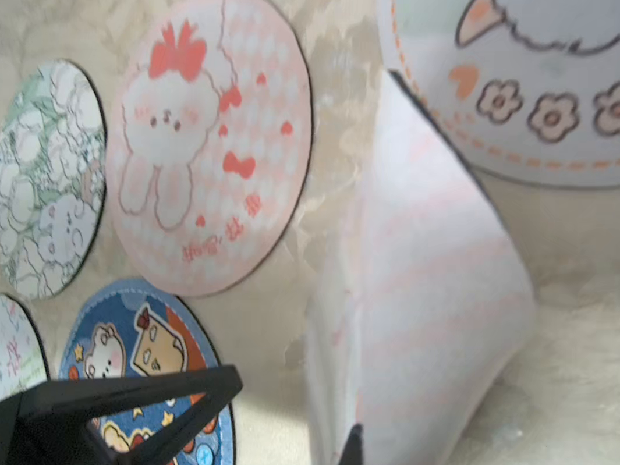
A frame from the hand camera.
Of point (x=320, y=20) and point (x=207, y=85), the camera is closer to point (x=320, y=20).
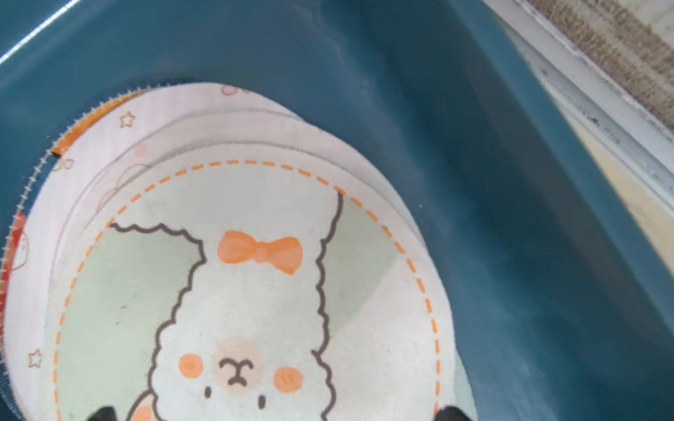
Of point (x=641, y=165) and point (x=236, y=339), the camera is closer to point (x=236, y=339).
